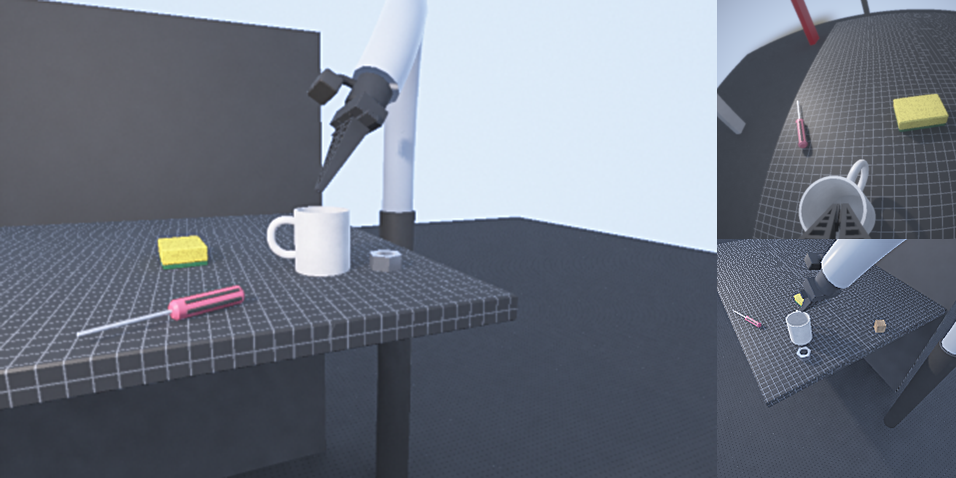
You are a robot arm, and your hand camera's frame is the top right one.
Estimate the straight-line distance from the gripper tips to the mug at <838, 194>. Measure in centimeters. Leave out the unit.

9.5

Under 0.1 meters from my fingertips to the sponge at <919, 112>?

nope

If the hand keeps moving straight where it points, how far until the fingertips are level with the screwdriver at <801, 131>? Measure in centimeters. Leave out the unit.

18.0

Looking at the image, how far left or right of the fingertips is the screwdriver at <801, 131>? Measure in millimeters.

86 to the left

